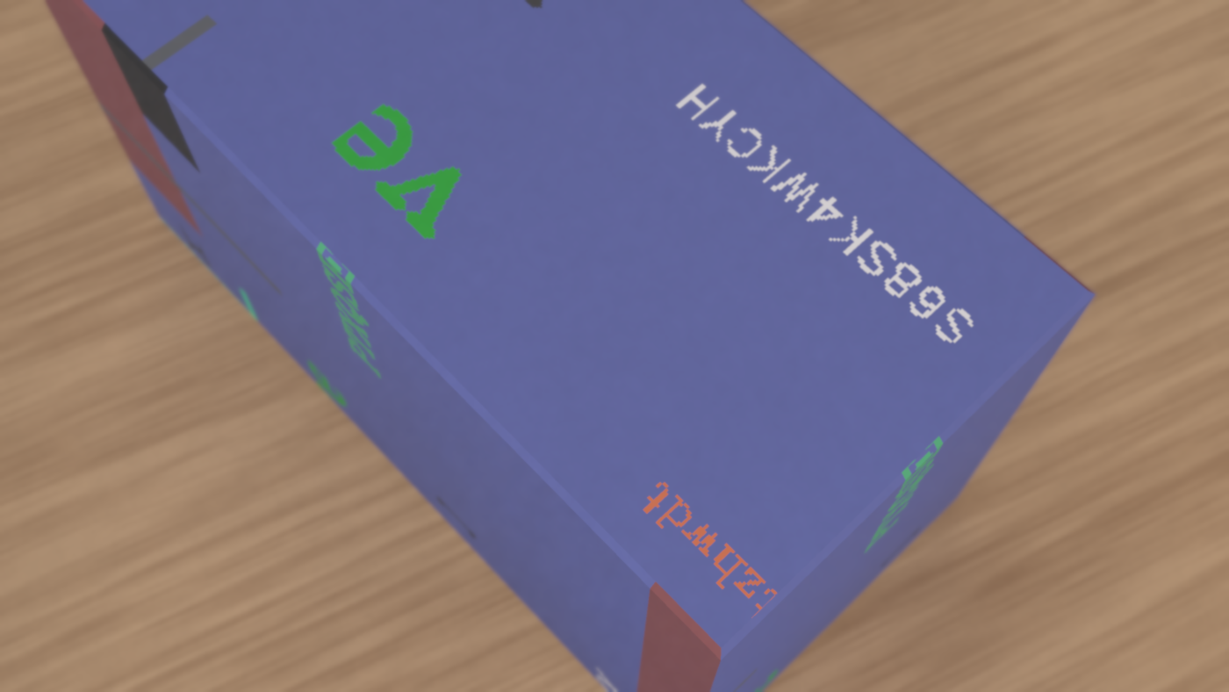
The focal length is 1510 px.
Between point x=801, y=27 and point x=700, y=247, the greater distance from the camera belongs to point x=801, y=27.
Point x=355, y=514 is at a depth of 24.1 cm.
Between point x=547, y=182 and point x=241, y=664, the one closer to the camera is point x=547, y=182.
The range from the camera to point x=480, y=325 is 17.2 cm.
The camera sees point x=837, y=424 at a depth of 16.8 cm.
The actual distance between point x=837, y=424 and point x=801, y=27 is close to 13.3 cm.
